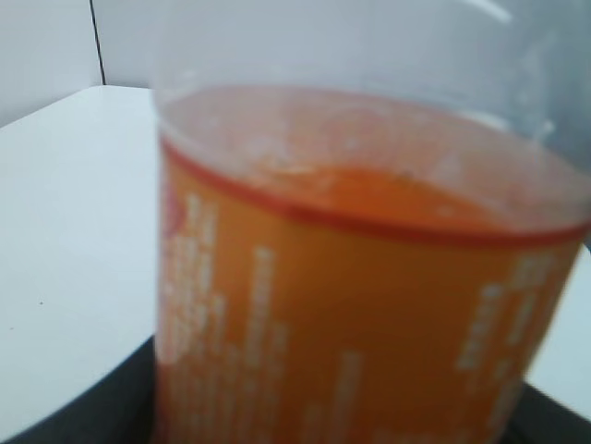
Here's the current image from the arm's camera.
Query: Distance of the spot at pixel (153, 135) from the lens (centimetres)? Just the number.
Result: 53.2
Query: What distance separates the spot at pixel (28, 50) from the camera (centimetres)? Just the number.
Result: 57.5
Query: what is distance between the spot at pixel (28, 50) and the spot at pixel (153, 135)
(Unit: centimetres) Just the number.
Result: 20.9
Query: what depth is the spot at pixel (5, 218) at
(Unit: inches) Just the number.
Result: 14.7
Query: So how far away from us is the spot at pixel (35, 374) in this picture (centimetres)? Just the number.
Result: 24.6
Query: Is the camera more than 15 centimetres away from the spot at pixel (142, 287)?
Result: yes
